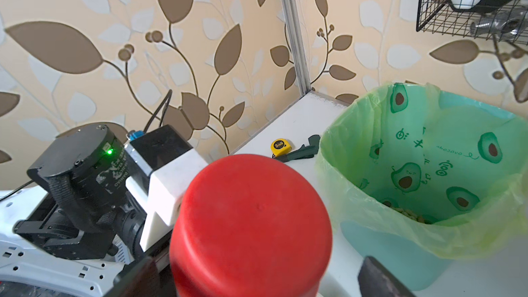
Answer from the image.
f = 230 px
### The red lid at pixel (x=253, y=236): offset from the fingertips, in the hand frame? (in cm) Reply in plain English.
The red lid at pixel (x=253, y=236) is 0.1 cm left, 2.0 cm up and 0.1 cm back.

